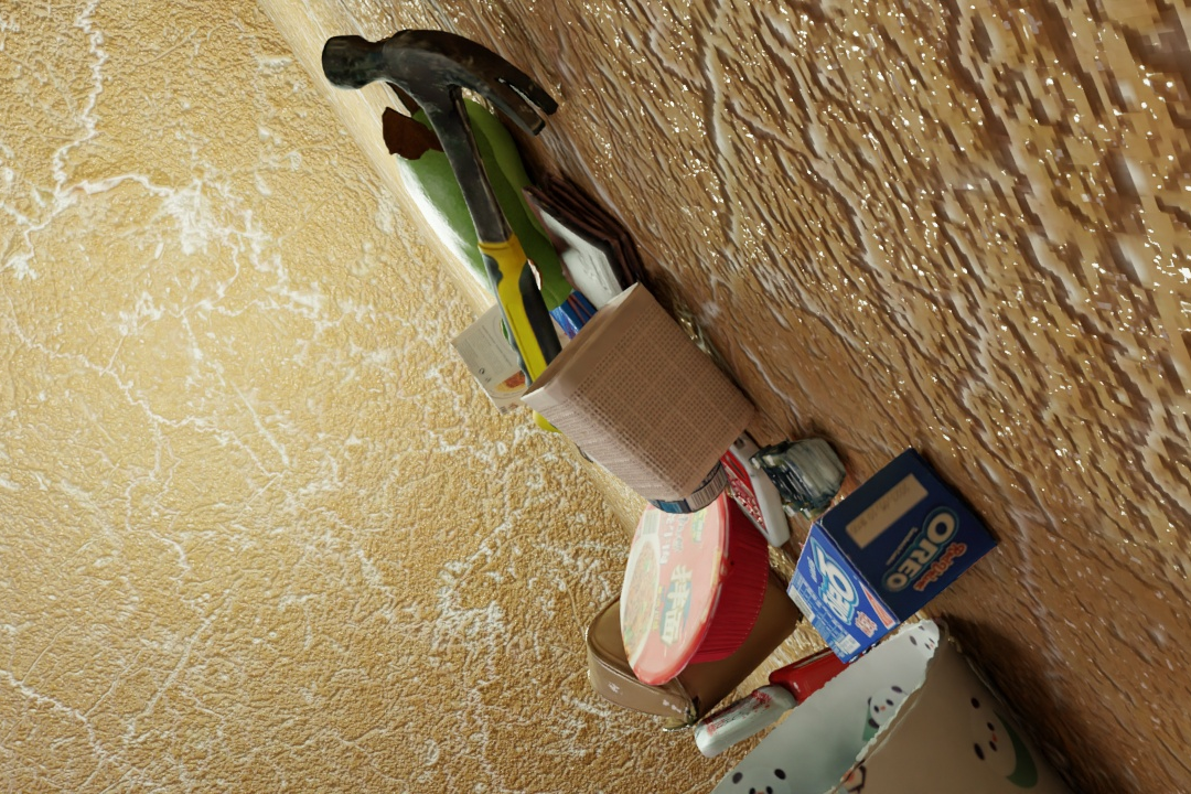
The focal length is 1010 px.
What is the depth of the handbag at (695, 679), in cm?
97.2
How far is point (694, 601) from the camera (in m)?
0.83
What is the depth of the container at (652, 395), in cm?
63.8
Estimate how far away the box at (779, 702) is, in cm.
83.7
